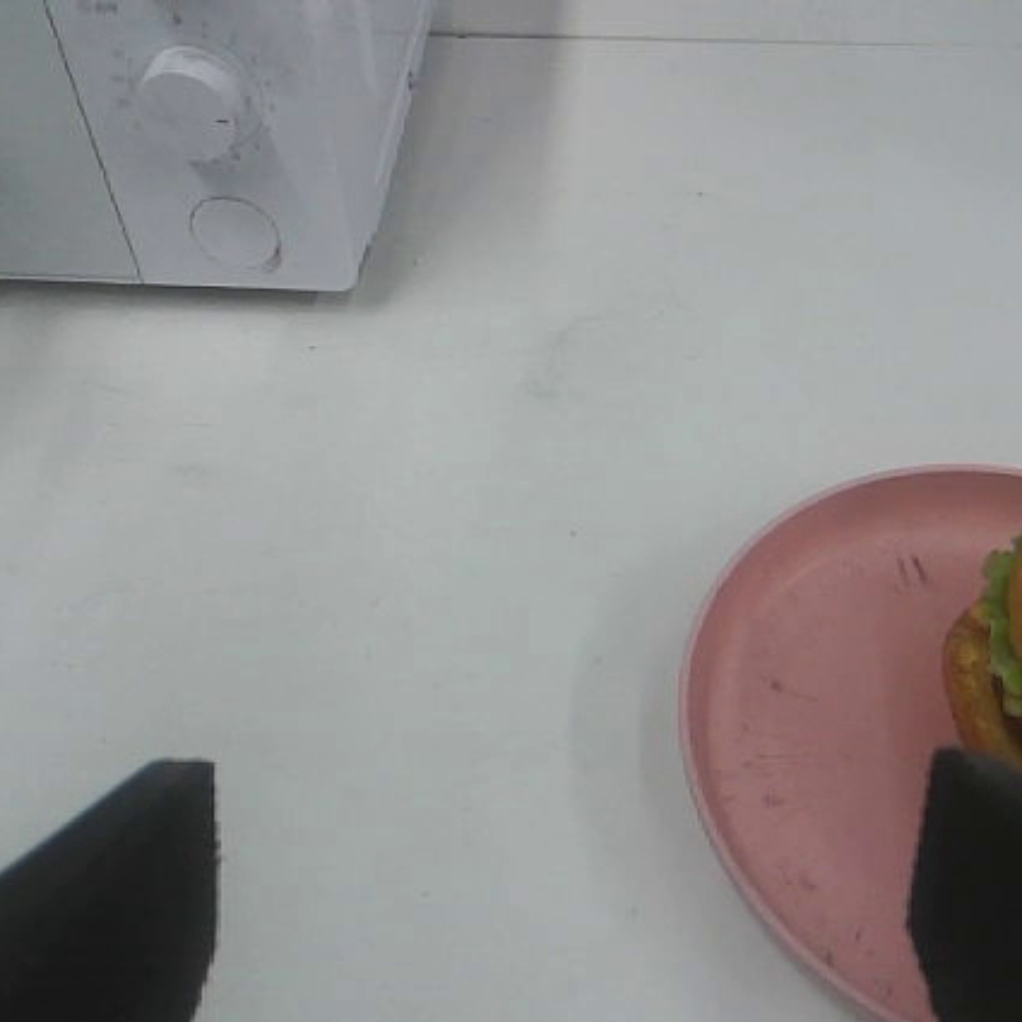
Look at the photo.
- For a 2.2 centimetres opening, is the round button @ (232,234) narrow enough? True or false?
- False
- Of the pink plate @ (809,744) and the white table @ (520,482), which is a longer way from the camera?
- The white table
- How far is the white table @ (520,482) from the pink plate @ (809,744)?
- 15.4 centimetres
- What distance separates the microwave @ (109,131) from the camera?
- 45.9 centimetres
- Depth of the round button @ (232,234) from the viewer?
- 49.4 centimetres
